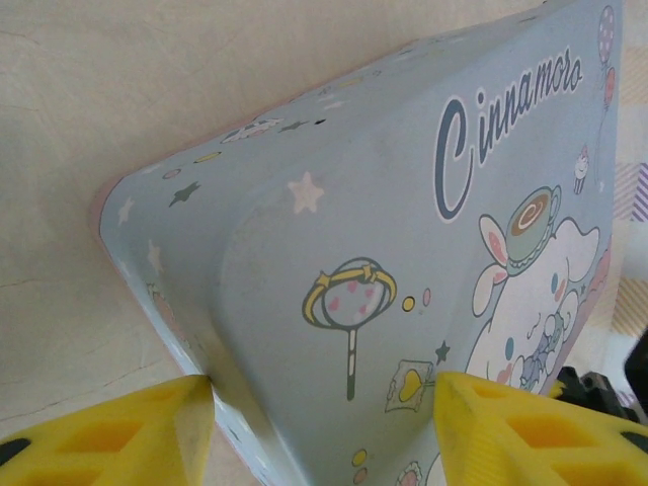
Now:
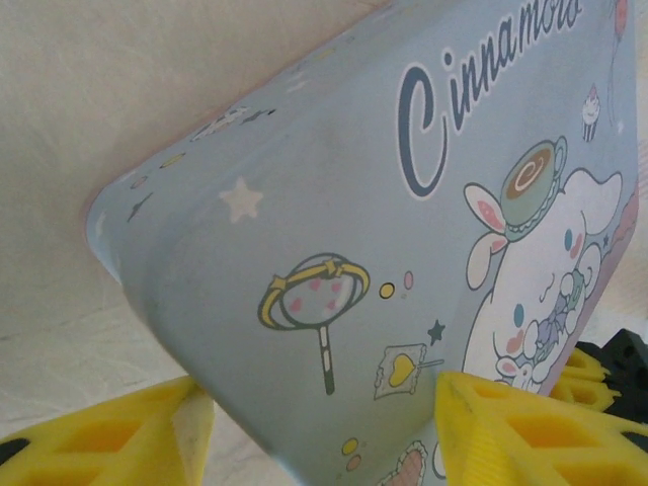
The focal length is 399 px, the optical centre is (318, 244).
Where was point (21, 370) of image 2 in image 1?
hidden
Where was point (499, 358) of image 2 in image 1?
hidden
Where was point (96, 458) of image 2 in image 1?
on the gripper
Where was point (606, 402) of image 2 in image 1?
hidden
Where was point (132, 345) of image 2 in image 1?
hidden
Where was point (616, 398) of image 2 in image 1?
hidden
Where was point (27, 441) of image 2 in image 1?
on the gripper
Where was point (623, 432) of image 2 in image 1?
on the gripper
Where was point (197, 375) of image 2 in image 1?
on the gripper
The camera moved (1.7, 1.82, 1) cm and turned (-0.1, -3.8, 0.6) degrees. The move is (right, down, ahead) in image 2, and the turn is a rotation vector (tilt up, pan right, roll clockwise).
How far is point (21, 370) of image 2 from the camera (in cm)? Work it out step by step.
Match in image 1: hidden, so can't triangulate
Depth ≈ 10.3 cm
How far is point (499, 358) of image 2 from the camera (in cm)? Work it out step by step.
Match in image 1: hidden, so can't triangulate
Depth ≈ 11.5 cm
